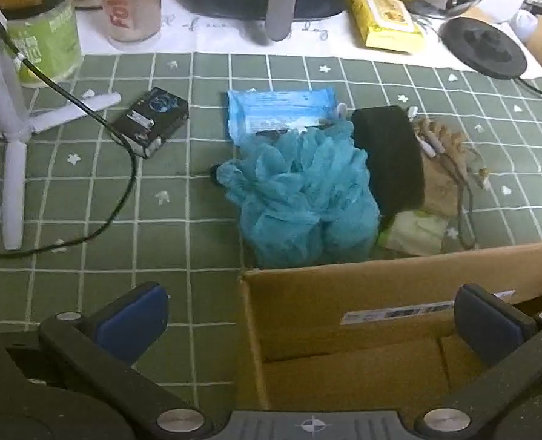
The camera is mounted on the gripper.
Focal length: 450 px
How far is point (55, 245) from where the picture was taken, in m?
~0.378 meters
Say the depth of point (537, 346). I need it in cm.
~7.8 centimeters
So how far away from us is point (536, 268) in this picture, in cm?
~26.1 centimeters
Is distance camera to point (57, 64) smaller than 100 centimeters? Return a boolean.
true
